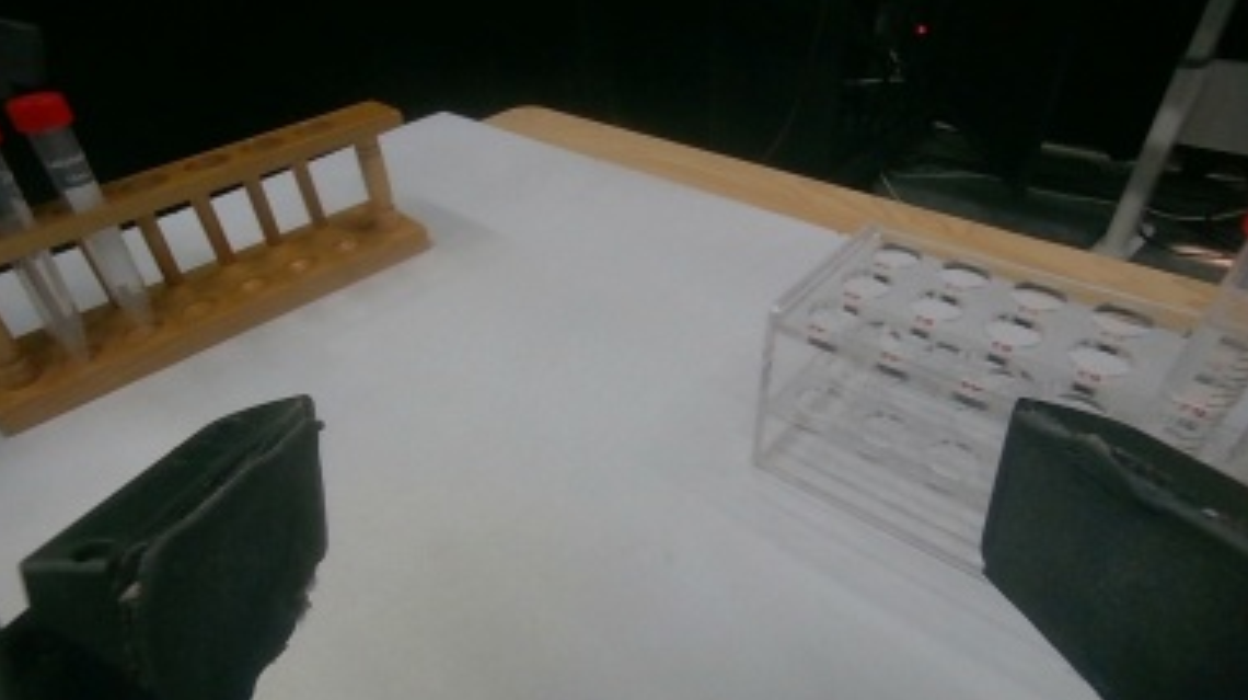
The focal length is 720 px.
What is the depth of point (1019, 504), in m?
0.08
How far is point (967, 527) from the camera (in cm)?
24.9
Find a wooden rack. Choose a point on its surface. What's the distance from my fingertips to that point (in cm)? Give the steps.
Where the fingertips would meet: pixel (636, 427), depth ≈ 11.2 cm
Wooden rack: pixel (215, 297), depth ≈ 39.5 cm
Ahead = object depth - fingertip depth = 39.5 - 11.2 = 28.3 cm
Right of the fingertips ≈ -21.2 cm
Down from the fingertips ≈ -5.6 cm
Distance = √(ahead² + right² + down²) = √(28.3² + (-21.2)² + (-5.6)²) = 35.8 cm
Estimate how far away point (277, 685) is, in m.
0.23
